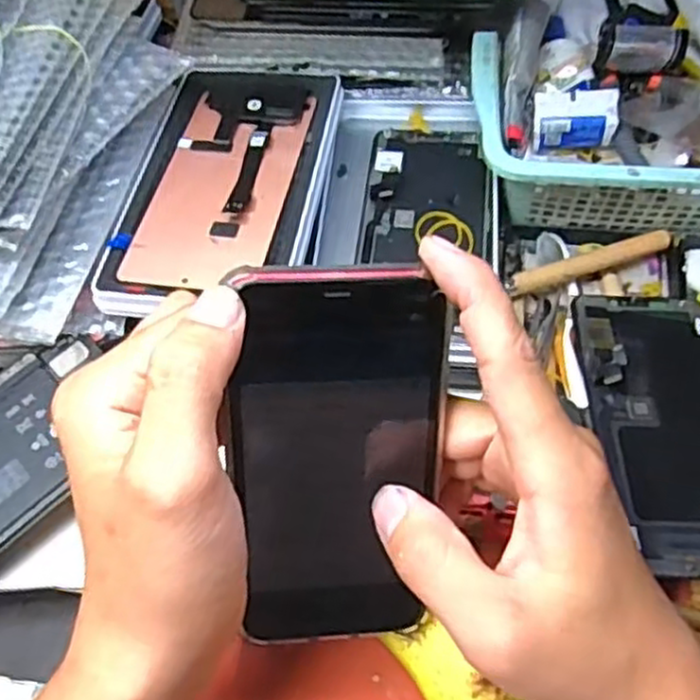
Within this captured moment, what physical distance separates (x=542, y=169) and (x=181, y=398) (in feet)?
0.868

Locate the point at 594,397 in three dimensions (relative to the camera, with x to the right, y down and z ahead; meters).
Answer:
(0.120, 0.023, 0.367)

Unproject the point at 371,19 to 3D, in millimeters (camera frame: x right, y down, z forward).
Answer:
(13, -199, 449)

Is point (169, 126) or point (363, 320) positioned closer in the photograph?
point (363, 320)

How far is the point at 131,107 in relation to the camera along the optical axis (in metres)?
0.394

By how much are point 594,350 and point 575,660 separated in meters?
0.191

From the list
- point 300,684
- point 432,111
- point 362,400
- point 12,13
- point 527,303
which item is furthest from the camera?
point 432,111

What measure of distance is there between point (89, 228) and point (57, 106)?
62mm

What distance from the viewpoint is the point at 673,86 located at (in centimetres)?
46.5

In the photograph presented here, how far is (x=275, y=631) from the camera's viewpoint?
0.960 ft

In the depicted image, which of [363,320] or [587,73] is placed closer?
[363,320]

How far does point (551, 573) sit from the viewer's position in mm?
233

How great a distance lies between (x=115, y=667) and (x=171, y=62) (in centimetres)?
31.7

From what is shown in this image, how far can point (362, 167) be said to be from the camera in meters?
0.450

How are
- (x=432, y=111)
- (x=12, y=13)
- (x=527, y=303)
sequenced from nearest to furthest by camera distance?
1. (x=12, y=13)
2. (x=527, y=303)
3. (x=432, y=111)

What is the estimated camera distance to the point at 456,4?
0.442m

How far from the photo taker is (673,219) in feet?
1.382

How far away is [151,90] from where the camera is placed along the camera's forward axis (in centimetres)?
40.1

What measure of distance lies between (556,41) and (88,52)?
0.279 m

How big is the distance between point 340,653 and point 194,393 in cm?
17.7

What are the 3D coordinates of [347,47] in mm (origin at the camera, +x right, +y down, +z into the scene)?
(-1, -186, 460)

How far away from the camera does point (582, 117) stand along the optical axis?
427 millimetres

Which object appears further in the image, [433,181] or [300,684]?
[433,181]
